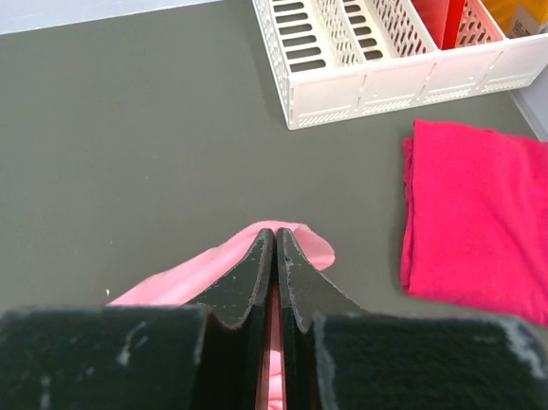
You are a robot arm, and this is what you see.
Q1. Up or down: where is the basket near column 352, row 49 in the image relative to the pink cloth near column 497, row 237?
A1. up

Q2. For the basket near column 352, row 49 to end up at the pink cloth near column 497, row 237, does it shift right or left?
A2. right

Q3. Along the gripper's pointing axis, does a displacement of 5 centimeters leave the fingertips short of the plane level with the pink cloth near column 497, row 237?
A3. yep

